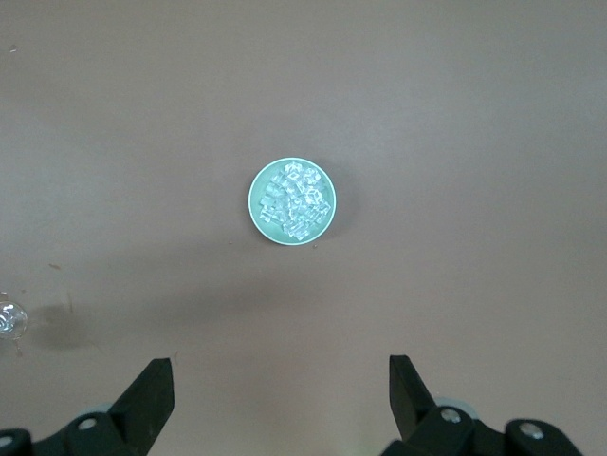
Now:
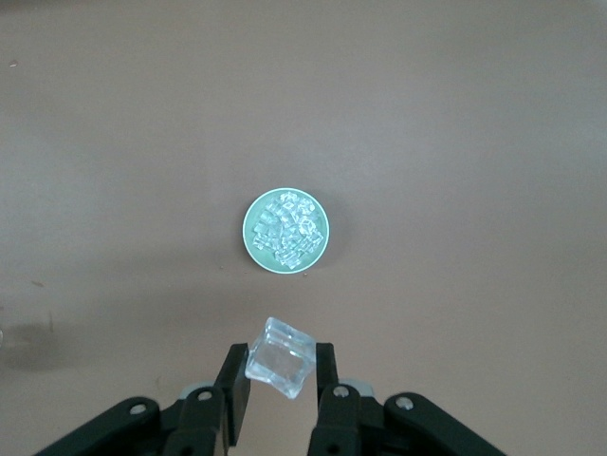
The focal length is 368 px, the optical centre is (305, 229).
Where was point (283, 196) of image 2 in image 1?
[287, 166]
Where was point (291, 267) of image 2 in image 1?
[299, 238]
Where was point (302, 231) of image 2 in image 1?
[308, 201]
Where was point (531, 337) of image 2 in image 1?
[552, 301]
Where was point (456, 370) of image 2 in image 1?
[473, 337]
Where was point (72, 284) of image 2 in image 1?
[87, 265]
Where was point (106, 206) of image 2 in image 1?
[114, 187]
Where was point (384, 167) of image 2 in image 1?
[391, 132]
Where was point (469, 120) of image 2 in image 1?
[479, 76]
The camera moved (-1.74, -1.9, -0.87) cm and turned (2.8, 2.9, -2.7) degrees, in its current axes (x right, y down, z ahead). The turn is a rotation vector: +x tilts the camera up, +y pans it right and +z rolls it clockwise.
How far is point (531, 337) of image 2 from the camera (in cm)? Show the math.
Same point in image 1: (552, 301)
Lens distortion: small
Corrected for the turn = (552, 301) rotated by (-2.8, -2.9, 2.7) degrees = (524, 328)
Parallax in y = 328 − 337 = -9 px, too small to triangulate
Depth by eye ≈ 66.4 cm
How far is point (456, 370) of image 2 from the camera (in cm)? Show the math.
Same point in image 1: (473, 337)
Lens distortion: small
Corrected for the turn = (473, 337) rotated by (-2.8, -2.9, 2.7) degrees = (448, 362)
Parallax in x = 448 − 456 = -8 px, too small to triangulate
Depth by eye ≈ 66.2 cm
